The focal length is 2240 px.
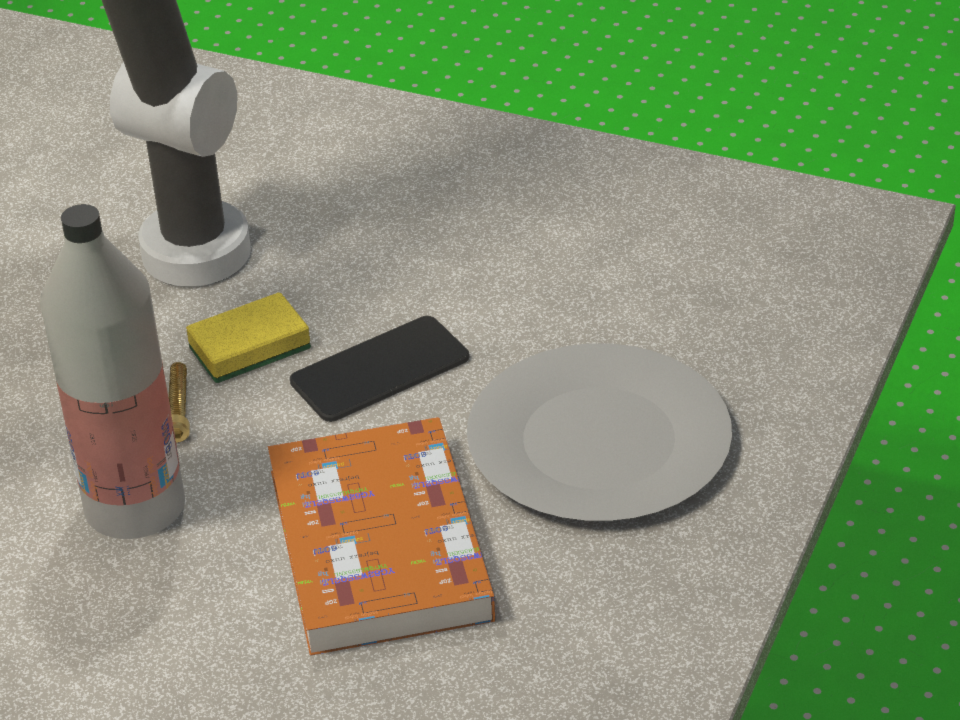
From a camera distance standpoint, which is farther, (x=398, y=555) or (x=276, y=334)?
(x=276, y=334)

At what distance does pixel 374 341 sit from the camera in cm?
209.0

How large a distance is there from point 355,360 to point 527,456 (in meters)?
0.21

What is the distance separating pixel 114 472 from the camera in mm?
1862

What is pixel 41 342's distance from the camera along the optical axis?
6.956ft

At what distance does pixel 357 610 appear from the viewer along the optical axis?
1797 mm

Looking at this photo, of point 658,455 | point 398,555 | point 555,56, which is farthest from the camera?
point 555,56

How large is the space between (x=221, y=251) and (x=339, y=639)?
0.51m

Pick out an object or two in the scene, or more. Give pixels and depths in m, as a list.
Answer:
- phone (378,368): 2.060 m
- bottle (111,383): 1.801 m

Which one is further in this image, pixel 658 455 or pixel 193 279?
pixel 193 279

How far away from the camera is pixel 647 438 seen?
198.0cm

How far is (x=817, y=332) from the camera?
208.9 centimetres

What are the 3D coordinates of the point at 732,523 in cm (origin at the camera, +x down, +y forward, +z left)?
(13.9, 190.0, -21.4)

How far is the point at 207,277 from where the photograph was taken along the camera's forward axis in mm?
2168

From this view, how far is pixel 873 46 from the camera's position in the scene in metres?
3.70

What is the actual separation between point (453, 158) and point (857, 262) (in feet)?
1.44

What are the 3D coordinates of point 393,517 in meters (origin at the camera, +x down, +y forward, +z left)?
(0.132, 1.877, 0.073)

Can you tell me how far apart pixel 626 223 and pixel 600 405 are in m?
0.28
